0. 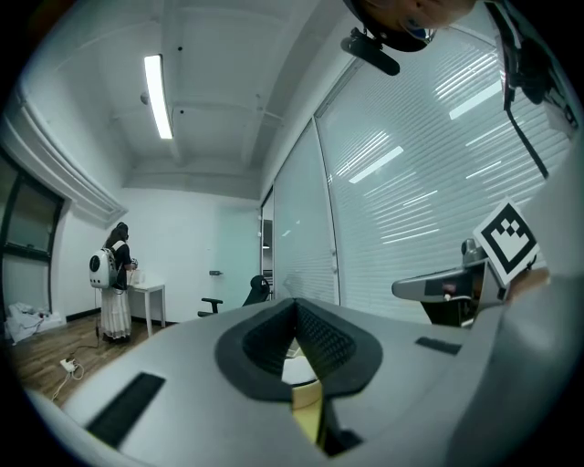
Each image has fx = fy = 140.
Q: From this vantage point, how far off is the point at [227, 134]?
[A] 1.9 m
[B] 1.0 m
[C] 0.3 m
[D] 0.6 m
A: A
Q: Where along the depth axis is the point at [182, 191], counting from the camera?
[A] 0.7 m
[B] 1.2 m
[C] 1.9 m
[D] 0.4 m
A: C
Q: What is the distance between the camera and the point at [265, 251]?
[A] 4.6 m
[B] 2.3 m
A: B
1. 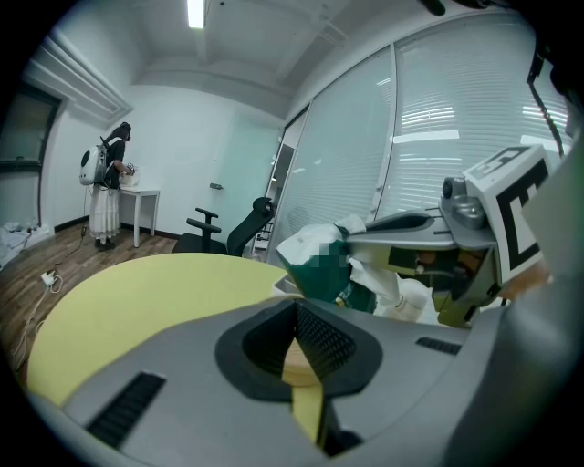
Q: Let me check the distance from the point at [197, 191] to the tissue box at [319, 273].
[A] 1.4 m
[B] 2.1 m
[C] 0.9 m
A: B
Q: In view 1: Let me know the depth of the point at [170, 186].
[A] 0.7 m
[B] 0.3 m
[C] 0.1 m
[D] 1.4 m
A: D
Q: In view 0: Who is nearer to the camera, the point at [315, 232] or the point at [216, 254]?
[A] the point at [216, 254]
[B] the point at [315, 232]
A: B
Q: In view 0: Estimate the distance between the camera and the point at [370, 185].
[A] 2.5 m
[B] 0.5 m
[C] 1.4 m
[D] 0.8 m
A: B
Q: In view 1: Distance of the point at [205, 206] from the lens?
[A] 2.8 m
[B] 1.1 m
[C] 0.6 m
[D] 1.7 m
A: D
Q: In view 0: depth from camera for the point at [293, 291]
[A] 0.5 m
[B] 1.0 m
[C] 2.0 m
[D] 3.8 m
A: B
